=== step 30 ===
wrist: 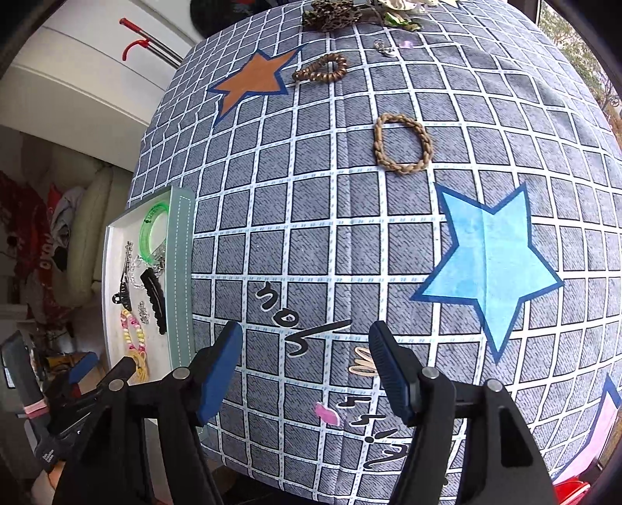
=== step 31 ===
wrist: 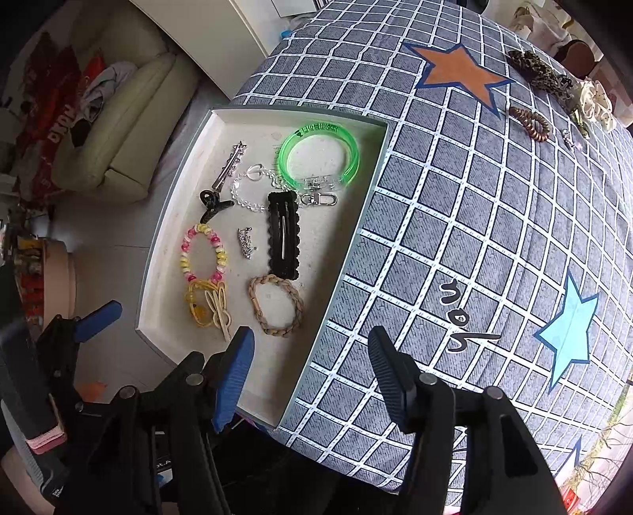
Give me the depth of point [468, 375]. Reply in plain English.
Point [468, 375] lies at roughly 18 centimeters from the camera.
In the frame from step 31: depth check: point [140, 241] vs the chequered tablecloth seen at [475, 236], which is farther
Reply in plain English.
Of point [140, 241] and the chequered tablecloth seen at [475, 236], the more distant from the viewpoint is point [140, 241].
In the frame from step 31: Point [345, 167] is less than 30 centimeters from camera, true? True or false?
true
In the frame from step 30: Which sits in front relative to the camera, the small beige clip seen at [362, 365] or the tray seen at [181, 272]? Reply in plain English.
Checking the small beige clip seen at [362, 365] against the tray seen at [181, 272], the one with less depth is the small beige clip.
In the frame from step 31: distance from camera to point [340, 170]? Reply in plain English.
Measured from the camera, point [340, 170] is 22 centimeters away.
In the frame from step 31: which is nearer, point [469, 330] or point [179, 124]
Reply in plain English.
From the camera's viewpoint, the closer of point [469, 330] and point [179, 124] is point [469, 330].
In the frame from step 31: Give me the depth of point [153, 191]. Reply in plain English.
From where the picture was taken, point [153, 191] is about 103 centimeters away.
